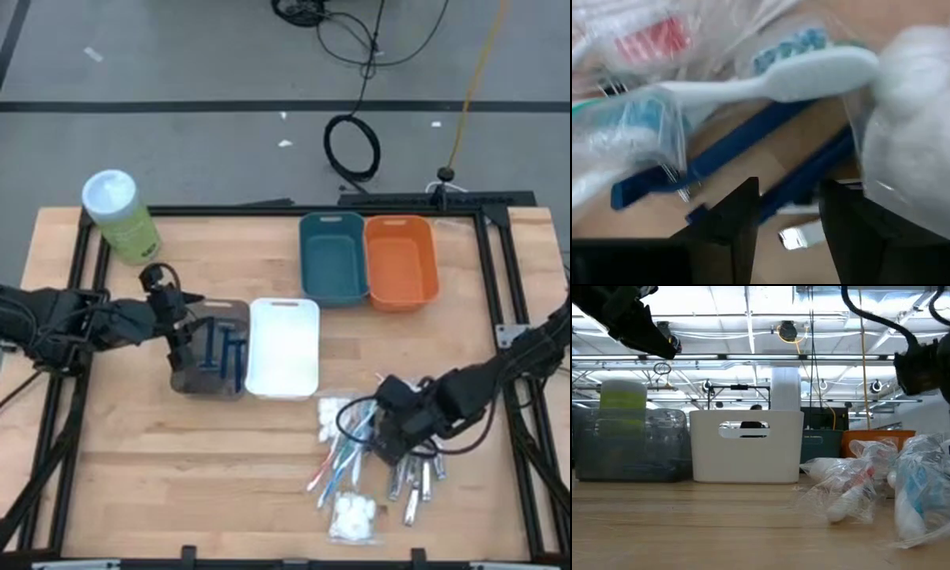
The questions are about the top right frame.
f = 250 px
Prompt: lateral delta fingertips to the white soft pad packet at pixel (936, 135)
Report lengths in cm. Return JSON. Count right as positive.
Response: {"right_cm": 4}

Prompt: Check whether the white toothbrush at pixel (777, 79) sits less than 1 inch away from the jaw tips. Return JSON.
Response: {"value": false}

